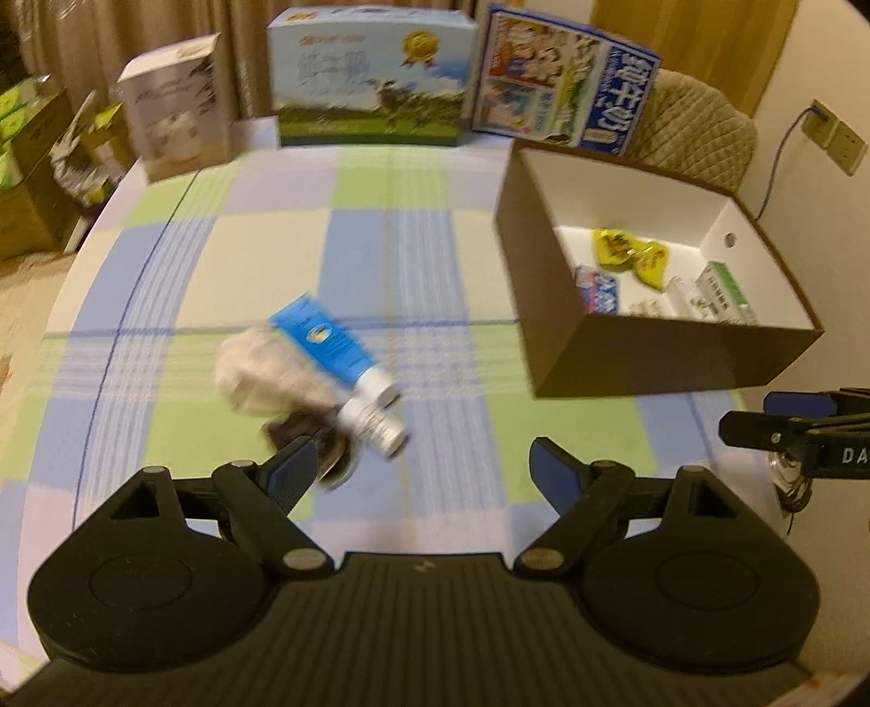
Q: The brown box near (578, 352): which way does the white cap near (376, 386) have to move to get there, right or left?
A: right
Q: Given a 3 inches finger opening, is the white cap near (376, 386) narrow enough? Write 1 for yes and 0 for no.
A: 1
